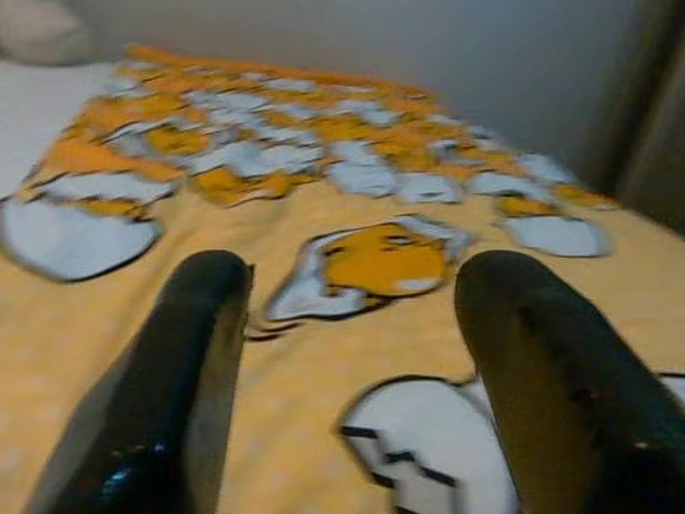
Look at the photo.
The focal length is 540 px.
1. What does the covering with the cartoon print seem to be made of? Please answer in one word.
Fabric
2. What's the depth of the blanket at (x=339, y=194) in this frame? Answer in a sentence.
I'd estimate 0.641 meters.
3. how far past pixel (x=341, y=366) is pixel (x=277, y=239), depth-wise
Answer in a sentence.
Depth difference is 0.142 meters.
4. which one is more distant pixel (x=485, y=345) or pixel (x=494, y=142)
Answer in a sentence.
Pixel (x=494, y=142) is further.
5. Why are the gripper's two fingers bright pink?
They're not pink; they're dark, mostly black.
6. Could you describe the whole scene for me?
A yellow and orange blanket printed with cartoon eggs is spread out over what looks like a bed, with a white surface and a pale rounded object at the upper left. A plain greyish wall is behind it, and something brown stands at the right edge. Two dark gripper fingers reach in from the bottom of the view.
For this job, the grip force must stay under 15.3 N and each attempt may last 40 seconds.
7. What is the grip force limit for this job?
15.3 N
